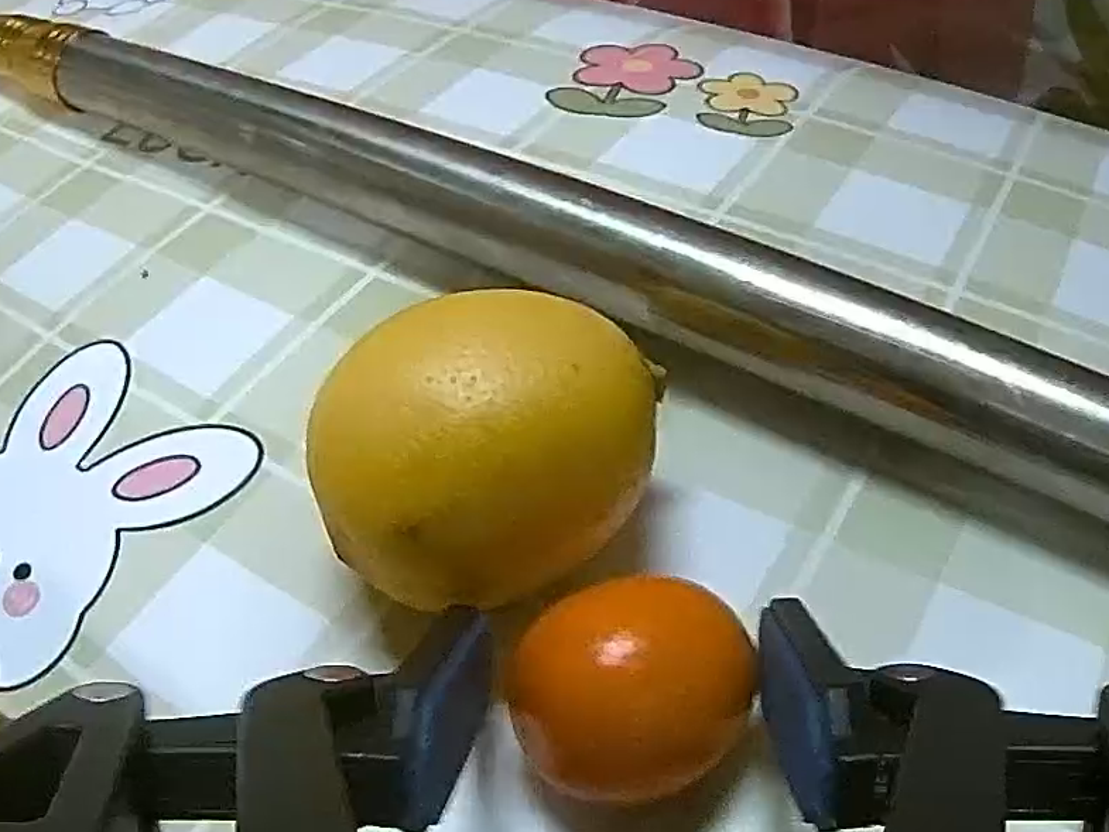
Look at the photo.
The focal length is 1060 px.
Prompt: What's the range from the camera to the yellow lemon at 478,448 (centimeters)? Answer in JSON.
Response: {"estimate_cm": 16.0}

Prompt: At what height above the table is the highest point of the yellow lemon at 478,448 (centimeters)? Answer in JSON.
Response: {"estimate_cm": 4.9}

